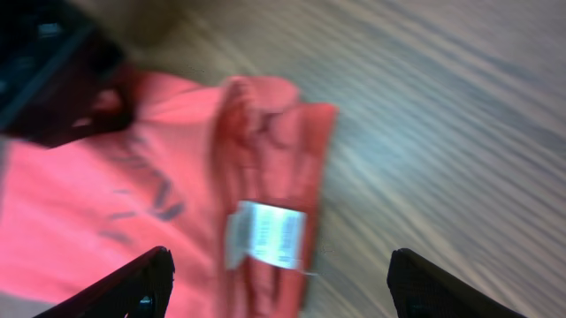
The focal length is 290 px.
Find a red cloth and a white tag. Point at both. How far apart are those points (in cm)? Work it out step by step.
Red cloth: at (136, 189), depth ≈ 18.6 cm
White tag: at (278, 223), depth ≈ 19.5 cm
Difference in the image plane ≈ 9.5 cm
Depth difference = 19.5 - 18.6 = 0.9 cm
Straight-line distance = √(difference in the image plane² + depth difference²) = √(9.5² + 0.9²) = 9.5 cm
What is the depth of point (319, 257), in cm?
21.7
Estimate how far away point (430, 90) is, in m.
0.206
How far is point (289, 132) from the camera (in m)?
0.203
